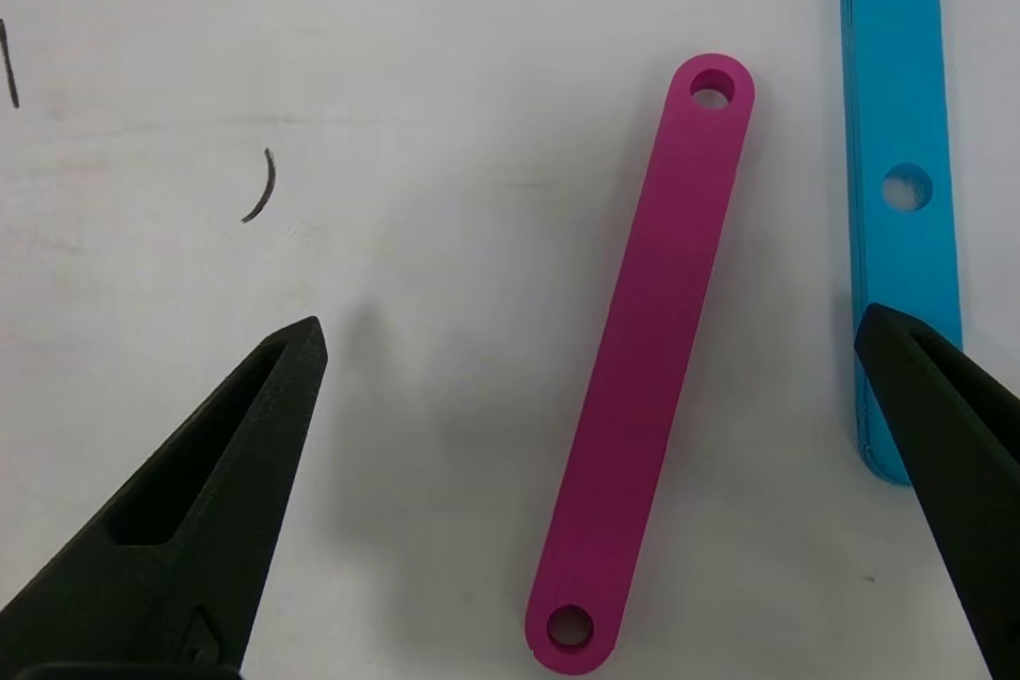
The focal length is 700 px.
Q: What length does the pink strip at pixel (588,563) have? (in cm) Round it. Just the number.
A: 13
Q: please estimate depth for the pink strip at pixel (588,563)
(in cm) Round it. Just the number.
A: 13
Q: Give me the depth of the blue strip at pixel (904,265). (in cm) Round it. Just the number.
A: 14
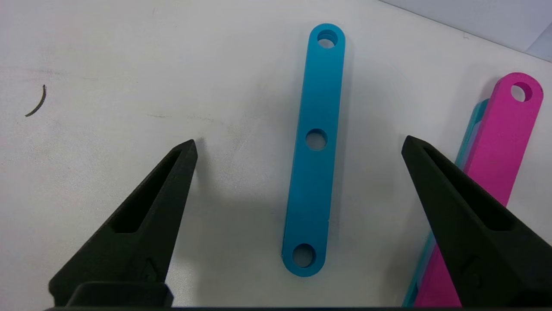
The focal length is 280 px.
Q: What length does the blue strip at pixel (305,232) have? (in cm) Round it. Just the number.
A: 12
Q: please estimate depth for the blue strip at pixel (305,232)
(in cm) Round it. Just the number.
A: 12
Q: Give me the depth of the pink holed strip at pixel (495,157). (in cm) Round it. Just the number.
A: 12
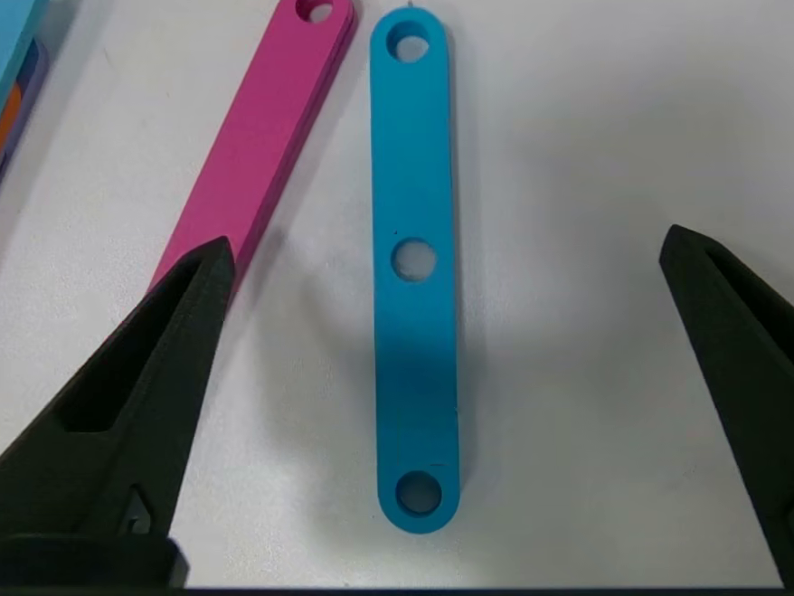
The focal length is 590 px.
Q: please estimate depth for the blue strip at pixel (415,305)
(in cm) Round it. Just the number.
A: 13
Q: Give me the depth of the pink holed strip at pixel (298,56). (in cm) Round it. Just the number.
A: 14
